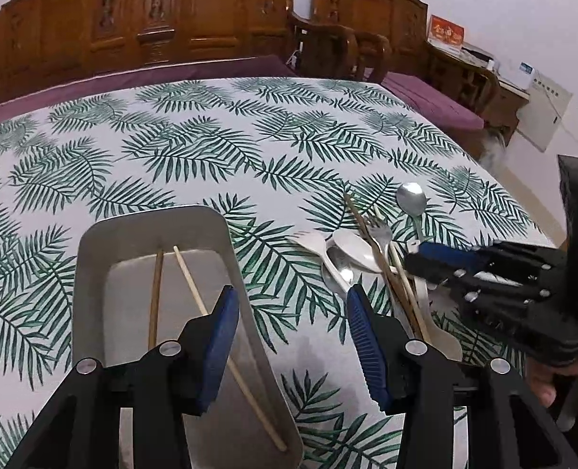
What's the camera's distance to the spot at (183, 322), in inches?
roughly 8.5 in
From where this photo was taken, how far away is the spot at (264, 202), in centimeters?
roughly 32.6 cm
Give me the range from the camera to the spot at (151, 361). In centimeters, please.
roughly 7.3 cm
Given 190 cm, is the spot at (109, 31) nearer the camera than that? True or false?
true
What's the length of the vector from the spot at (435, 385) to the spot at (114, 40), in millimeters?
roughly 1379 mm
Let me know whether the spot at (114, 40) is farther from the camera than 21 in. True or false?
true
